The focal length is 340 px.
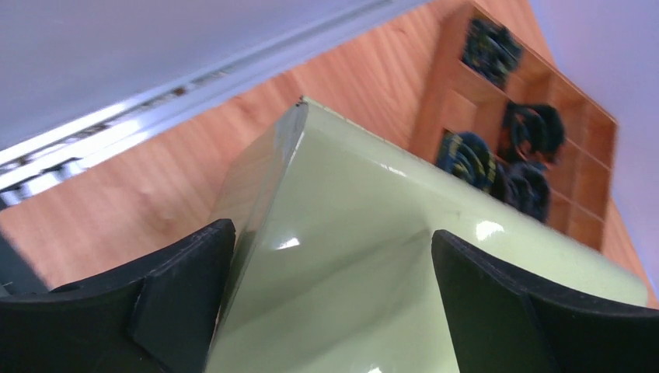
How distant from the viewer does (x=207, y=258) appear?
11.6cm

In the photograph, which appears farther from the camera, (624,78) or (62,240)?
(624,78)

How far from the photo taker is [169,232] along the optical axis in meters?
0.283

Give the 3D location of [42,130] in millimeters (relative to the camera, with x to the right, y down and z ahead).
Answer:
(-249, -50, 281)

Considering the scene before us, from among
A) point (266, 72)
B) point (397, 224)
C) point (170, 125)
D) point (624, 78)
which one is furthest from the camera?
point (624, 78)

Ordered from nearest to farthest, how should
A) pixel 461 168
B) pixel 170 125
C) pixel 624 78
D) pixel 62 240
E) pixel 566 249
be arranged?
pixel 566 249 → pixel 62 240 → pixel 170 125 → pixel 461 168 → pixel 624 78

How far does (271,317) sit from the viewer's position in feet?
0.458

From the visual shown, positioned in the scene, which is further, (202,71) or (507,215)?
(202,71)

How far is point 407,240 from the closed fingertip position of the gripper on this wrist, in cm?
3.4

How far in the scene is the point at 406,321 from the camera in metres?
0.155

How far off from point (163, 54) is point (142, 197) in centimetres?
13.6

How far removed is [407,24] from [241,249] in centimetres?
37.9

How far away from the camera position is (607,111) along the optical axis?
532 millimetres

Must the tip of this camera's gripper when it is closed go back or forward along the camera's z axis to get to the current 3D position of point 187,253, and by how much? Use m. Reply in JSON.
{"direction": "back", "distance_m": 0.046}

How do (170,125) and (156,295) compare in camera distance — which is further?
(170,125)

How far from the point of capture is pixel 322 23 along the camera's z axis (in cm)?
37.8

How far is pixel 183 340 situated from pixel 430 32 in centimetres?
44.6

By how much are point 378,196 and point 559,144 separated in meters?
0.376

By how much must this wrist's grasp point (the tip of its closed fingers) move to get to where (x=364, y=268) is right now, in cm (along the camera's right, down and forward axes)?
(1.3, 1.6, -0.1)

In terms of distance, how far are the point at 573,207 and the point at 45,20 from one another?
0.629m

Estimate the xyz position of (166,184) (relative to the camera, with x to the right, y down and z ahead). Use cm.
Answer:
(-14.4, -0.5, 28.4)

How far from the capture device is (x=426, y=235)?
0.154 meters

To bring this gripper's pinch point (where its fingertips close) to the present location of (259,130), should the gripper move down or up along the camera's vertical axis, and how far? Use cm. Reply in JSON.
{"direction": "up", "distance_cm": 7.6}

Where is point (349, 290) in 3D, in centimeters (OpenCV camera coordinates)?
(0.6, 4.4, 14.7)

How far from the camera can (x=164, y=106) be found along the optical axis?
0.321 meters

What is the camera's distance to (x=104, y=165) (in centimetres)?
26.6

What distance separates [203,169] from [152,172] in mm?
41
